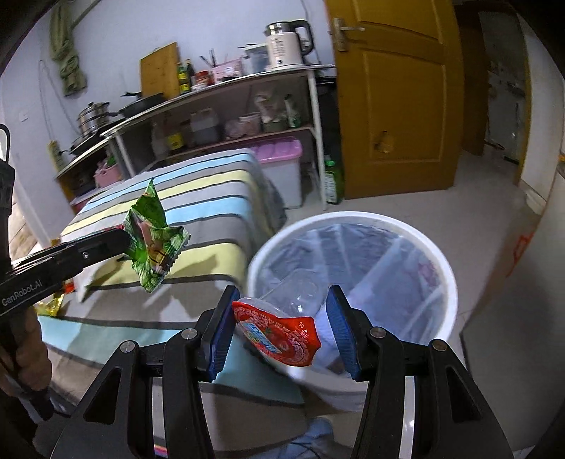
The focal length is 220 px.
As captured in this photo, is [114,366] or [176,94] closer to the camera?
[114,366]

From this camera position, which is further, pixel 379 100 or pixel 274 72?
pixel 379 100

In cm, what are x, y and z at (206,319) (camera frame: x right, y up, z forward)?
(-3.3, -3.5, 8.6)

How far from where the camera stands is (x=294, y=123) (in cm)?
108.5

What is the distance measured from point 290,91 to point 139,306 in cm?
127.2

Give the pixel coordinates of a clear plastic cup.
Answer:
(283,318)

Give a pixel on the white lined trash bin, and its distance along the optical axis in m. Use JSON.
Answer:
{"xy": [353, 268], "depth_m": 0.347}

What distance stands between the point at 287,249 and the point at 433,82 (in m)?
1.204

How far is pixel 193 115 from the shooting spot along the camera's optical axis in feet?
3.422

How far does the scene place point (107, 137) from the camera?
2.528ft

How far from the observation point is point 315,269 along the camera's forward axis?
34.3cm

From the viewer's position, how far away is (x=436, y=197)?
1.073 m

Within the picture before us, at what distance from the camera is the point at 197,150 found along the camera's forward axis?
1.149 m

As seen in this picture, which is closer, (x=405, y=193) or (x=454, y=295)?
(x=454, y=295)

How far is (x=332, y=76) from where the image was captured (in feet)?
3.170

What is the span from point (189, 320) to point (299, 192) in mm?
999

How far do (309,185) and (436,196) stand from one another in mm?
829

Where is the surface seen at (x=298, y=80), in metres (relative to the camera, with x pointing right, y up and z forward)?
(0.100, 0.908, 1.017)

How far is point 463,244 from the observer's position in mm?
773
